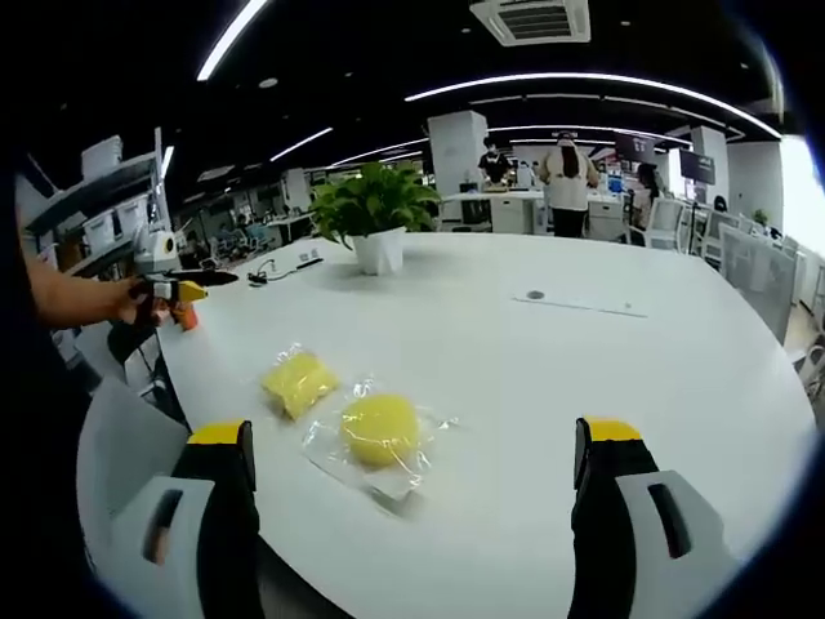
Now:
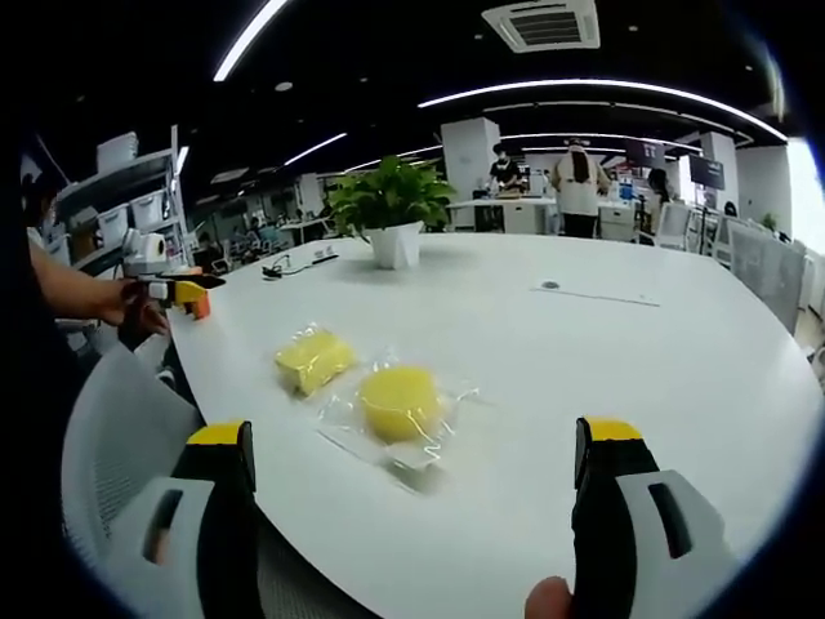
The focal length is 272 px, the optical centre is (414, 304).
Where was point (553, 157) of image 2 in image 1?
[542, 150]
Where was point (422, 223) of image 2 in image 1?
[405, 228]
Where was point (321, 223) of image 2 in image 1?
[308, 218]
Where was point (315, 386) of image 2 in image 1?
[300, 409]
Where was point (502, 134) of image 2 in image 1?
[489, 127]
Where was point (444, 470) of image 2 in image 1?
[423, 496]
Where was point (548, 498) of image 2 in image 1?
[521, 524]
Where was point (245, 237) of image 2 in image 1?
[232, 235]
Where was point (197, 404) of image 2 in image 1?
[187, 421]
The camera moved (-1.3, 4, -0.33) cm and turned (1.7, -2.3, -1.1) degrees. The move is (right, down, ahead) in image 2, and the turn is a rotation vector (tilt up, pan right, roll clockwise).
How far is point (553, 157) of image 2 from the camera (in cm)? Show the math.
Match in image 1: (542, 150)
Lens distortion: too large to triangulate
Depth by eye ≈ 552.1 cm
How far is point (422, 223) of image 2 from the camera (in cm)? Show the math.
Match in image 1: (405, 228)
Lens distortion: small
With the camera's turn undone = (405, 228) rotated by (-1.7, 2.3, 1.1) degrees = (417, 237)
Shift in y = 237 − 223 = 14 px
Pixels from centre = 237 − 304 = -67 px
Depth = (focal length × move down − pixels from centre × move ahead) ÷ shift = (272 × 4 − (-67) × (-0.33)) ÷ 14 = (1088 − 22.11) ÷ 14 = 1065.89 ÷ 14 = 76.1 cm
